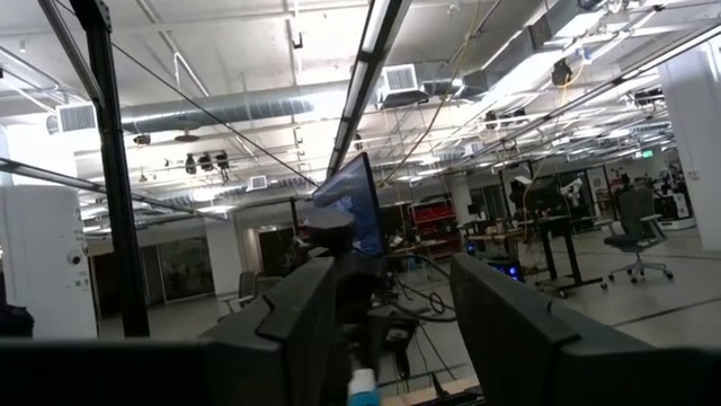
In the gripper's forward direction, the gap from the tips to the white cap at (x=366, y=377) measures 202mm.
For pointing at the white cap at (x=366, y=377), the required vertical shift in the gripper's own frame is down.
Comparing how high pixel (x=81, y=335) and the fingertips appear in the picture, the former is lower.
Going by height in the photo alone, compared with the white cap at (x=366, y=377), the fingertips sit higher.
